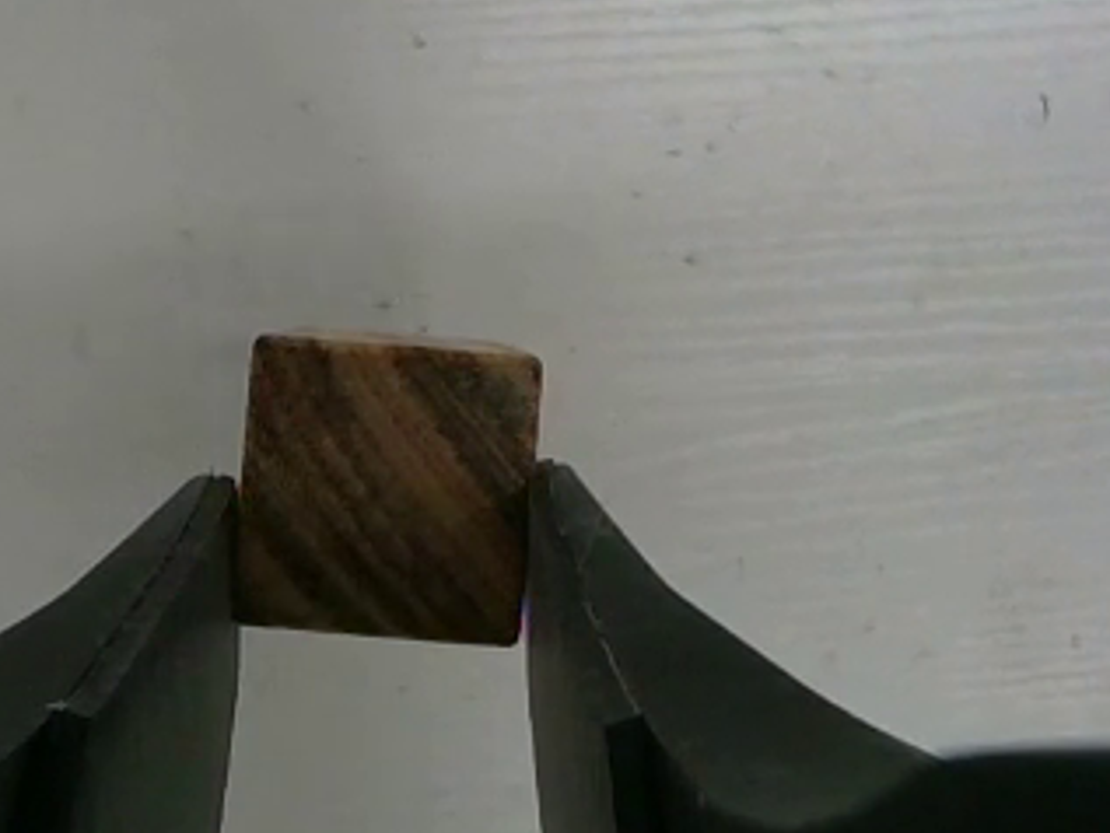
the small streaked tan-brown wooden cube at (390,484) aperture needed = 2.8 centimeters
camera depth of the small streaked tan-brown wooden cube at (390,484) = 13.5 centimeters
